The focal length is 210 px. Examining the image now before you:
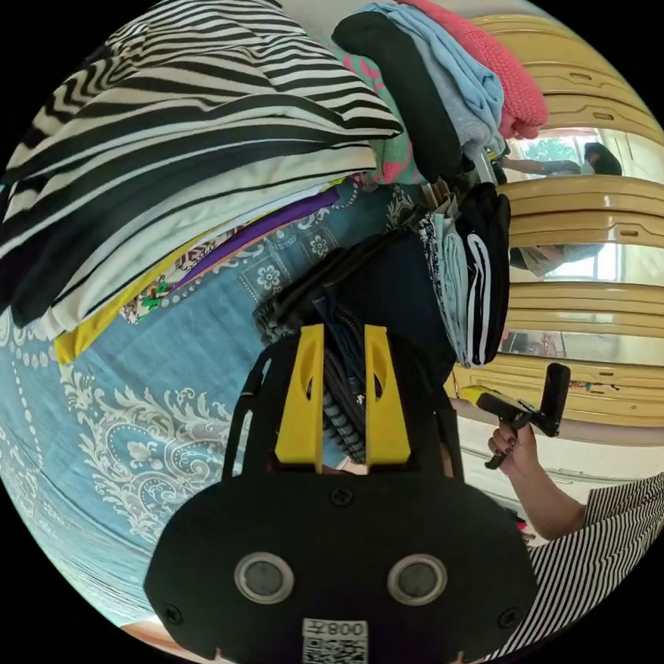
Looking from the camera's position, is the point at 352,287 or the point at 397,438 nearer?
the point at 397,438

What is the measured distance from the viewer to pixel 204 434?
16.61 inches

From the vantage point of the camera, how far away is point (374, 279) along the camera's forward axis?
0.425m

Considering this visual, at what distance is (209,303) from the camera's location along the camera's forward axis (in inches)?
15.35

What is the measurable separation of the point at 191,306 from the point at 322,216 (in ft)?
1.189

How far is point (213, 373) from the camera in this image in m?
0.418

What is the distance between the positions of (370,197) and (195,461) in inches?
33.80

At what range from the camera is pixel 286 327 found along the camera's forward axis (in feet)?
1.161

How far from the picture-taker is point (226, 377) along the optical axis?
0.435 m

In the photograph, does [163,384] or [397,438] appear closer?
[397,438]

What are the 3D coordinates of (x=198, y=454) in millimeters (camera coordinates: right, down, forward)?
(-337, 302, 417)

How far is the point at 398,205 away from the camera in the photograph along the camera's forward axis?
23.58 inches

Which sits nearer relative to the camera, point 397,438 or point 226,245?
point 397,438

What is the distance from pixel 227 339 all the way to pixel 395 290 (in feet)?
1.244

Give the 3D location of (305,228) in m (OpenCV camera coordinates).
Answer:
(-0.064, -0.243, 0.465)

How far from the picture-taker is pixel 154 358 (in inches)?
13.57

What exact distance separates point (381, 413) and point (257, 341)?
1.408 ft

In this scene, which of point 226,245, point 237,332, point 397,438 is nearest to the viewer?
point 397,438

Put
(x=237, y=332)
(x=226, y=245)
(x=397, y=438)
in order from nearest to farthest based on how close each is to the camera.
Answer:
(x=397, y=438), (x=226, y=245), (x=237, y=332)

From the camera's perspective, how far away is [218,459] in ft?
1.463

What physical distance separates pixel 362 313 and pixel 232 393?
0.340m

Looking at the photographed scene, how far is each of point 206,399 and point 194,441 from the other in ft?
0.403

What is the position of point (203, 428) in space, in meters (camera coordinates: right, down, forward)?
(-0.307, 0.224, 0.420)
